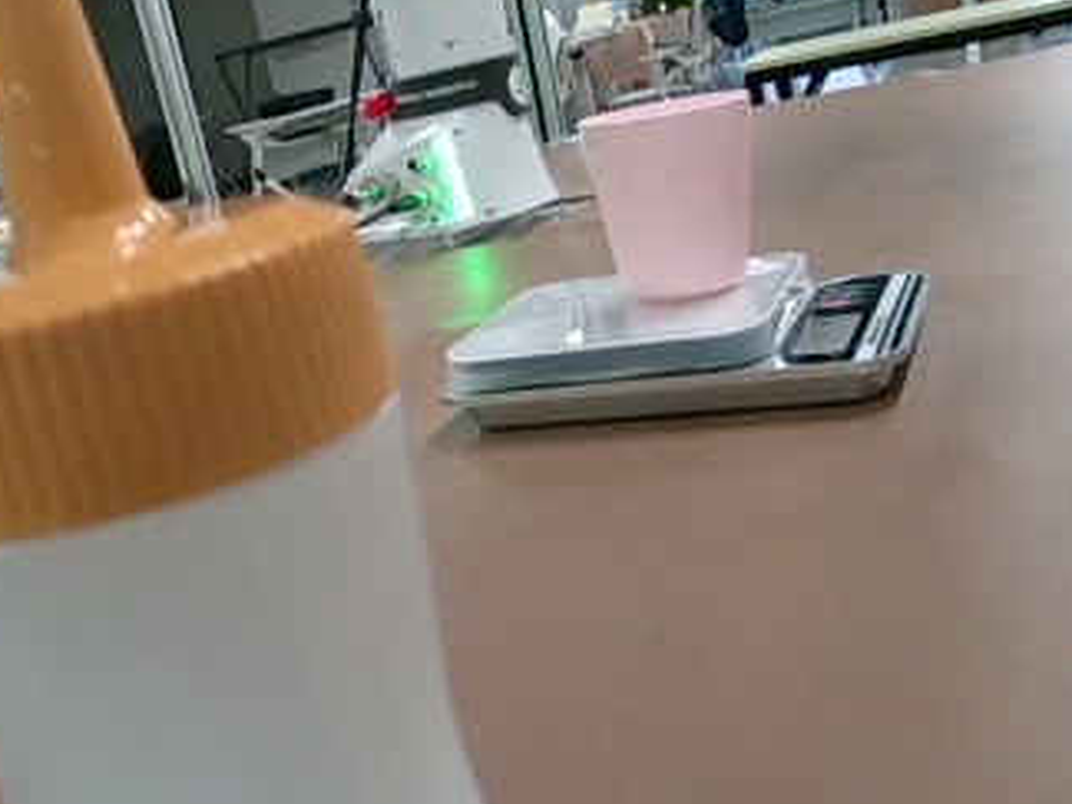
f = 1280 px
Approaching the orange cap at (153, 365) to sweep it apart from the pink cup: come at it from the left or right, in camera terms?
right
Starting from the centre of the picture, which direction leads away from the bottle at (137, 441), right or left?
right
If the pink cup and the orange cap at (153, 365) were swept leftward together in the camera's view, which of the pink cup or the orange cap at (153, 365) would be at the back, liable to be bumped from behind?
the pink cup
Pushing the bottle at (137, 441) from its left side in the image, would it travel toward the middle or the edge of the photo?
the middle
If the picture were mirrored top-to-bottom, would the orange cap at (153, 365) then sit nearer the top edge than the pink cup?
yes
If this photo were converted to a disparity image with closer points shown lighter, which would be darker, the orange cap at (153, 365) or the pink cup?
the pink cup
